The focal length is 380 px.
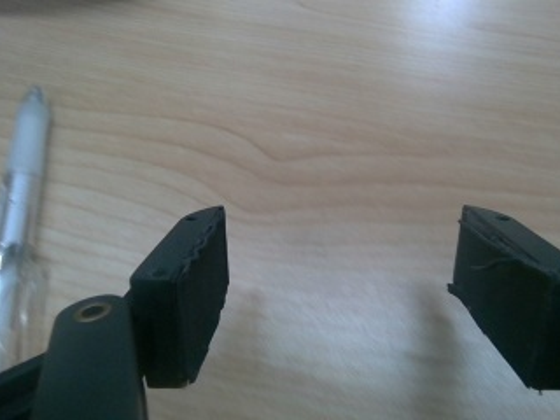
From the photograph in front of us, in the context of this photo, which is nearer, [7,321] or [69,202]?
[7,321]

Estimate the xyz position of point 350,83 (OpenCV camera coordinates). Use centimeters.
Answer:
(3.2, -5.7, 16.9)

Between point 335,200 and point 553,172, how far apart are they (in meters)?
0.083

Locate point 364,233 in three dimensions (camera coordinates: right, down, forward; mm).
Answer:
(29, 8, 128)

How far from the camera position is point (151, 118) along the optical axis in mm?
167

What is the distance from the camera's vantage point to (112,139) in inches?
6.40

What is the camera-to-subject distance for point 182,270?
7.1 cm

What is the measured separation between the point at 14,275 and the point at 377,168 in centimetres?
12.7

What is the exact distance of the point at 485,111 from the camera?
6.04 inches

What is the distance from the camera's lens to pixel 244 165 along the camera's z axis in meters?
0.149

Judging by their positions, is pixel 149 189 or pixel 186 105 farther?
pixel 186 105

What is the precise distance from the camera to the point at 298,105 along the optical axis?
0.537ft

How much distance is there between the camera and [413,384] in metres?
0.103

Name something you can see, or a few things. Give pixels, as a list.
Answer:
- clear pen [13, 219]

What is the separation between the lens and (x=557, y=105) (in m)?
0.152

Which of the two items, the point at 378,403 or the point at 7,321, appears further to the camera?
the point at 7,321

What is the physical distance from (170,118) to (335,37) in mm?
90

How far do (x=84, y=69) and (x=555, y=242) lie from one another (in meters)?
0.215
